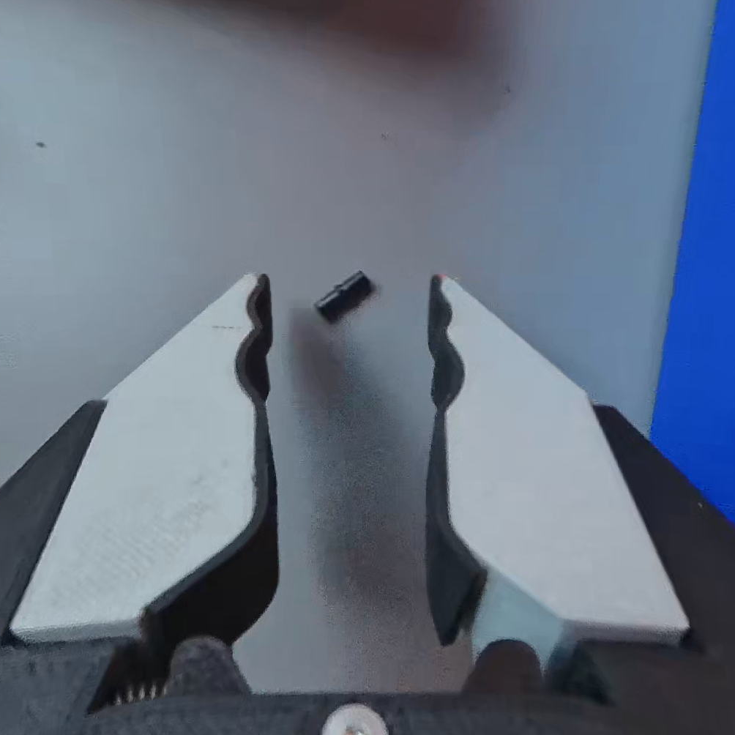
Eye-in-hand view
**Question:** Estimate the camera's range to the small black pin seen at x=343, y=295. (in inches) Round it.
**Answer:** That's 6 in.

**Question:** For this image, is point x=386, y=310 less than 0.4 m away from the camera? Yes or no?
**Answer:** Yes

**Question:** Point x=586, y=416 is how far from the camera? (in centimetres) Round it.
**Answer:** That's 9 cm.

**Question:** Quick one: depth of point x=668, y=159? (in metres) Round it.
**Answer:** 0.17 m.

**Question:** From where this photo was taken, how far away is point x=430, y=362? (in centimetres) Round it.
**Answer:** About 16 cm.

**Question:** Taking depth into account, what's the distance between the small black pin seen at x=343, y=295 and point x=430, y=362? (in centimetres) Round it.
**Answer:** Just about 3 cm.

